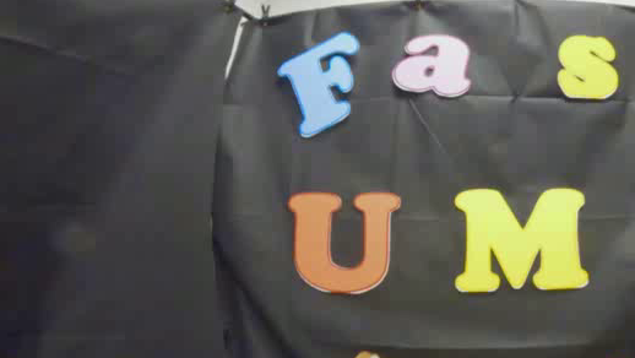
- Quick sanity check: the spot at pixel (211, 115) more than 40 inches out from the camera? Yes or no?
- yes
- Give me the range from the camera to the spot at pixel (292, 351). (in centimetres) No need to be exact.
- 106 centimetres
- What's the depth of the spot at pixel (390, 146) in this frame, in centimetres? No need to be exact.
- 110 centimetres
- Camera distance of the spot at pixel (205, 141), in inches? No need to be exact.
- 49 inches
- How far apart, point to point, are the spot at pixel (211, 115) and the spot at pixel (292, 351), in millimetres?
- 836 millimetres
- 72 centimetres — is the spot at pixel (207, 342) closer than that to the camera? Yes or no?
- no
